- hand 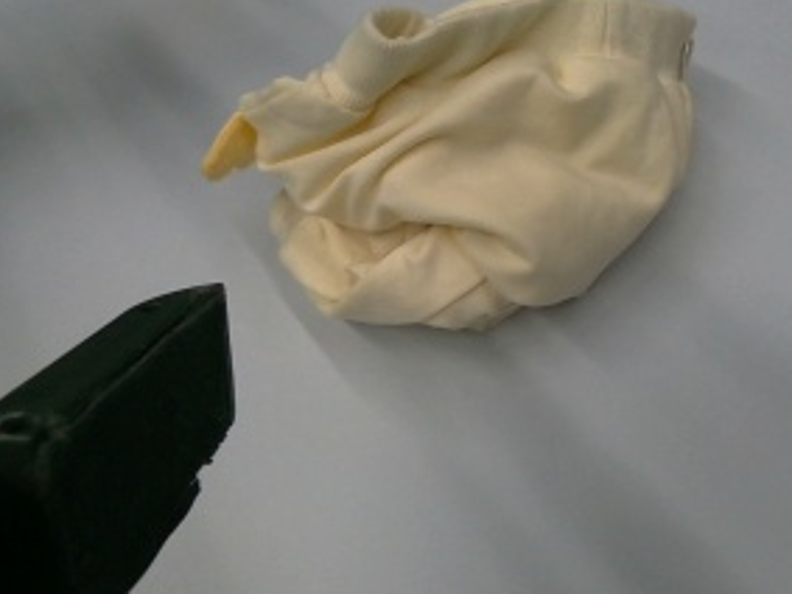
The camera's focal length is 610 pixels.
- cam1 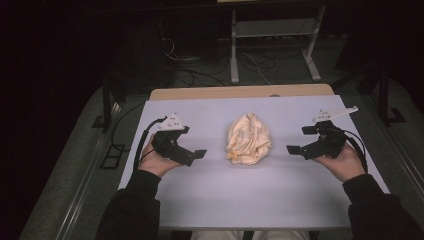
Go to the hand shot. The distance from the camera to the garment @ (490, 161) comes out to 0.204 metres.
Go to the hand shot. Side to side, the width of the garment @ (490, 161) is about 0.101 metres.
